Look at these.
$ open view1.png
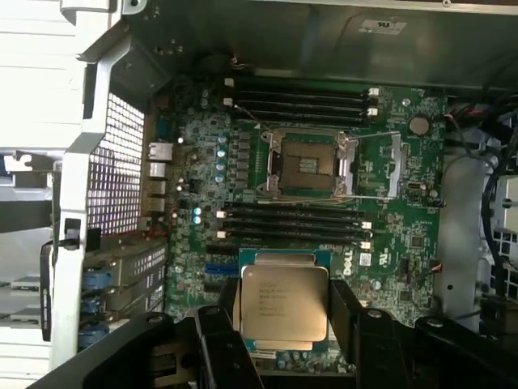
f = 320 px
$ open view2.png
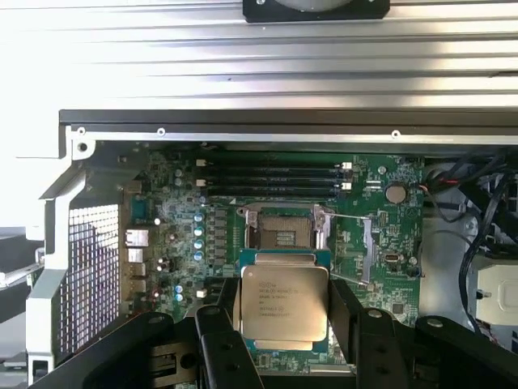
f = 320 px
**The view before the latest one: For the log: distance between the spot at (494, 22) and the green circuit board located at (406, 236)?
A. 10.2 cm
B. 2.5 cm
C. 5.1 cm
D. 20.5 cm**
D

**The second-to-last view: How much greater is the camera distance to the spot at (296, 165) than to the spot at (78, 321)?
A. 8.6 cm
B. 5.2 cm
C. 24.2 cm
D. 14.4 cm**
D

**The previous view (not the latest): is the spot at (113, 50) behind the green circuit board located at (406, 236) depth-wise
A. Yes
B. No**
B

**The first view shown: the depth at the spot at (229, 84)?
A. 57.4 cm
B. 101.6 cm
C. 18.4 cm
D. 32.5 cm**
D

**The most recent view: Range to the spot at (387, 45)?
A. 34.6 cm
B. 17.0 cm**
A

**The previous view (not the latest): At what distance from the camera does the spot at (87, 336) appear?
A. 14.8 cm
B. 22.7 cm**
B

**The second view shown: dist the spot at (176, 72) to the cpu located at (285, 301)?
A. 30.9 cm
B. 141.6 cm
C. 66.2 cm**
A

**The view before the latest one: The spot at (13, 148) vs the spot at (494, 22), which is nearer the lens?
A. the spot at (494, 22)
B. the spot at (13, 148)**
A

